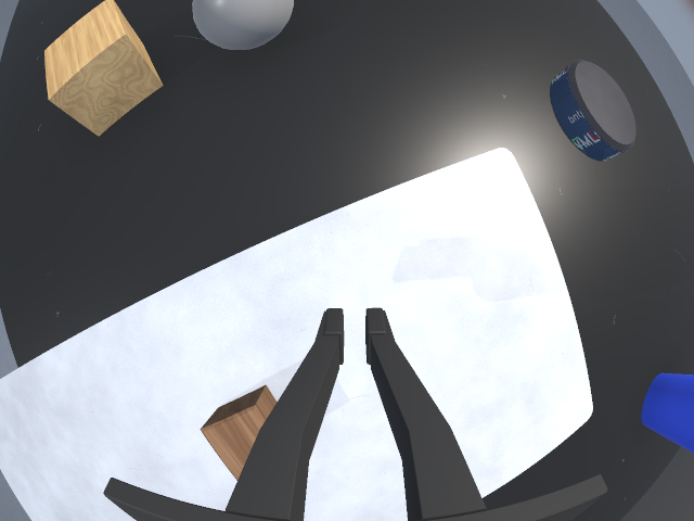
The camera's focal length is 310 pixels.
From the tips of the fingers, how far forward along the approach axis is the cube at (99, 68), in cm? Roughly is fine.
5 centimetres
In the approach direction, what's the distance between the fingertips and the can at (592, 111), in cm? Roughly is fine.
9 centimetres
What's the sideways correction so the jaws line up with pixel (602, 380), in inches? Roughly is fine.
Right by 8 inches
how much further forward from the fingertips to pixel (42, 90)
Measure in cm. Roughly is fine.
11 centimetres
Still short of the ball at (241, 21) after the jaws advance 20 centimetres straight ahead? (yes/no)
No
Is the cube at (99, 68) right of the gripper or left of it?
Left
